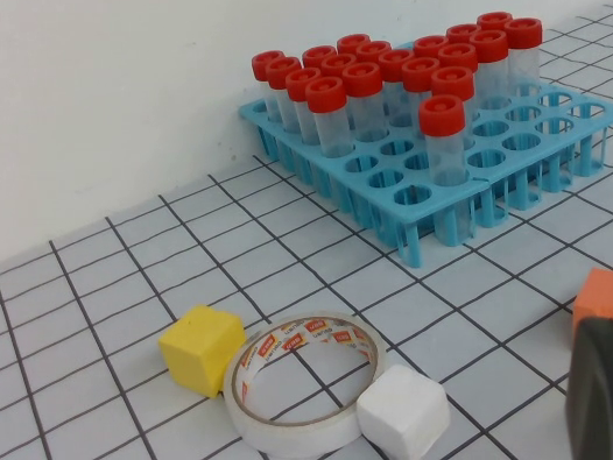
Is the yellow cube at pixel column 199, row 344 more than 1.1 in wide from edge to edge?
(A) Yes (B) No
Answer:
A
What should the robot do to move the tape roll at pixel column 314, row 437 to where the yellow cube at pixel column 199, row 344 is? Give the distances along the camera's left/right, up/down and forward/back.
(A) right 3 in, up 1 in, forward 2 in (B) left 3 in, up 1 in, forward 2 in (C) left 3 in, down 1 in, forward 2 in (D) right 3 in, down 1 in, forward 2 in
Answer:
B
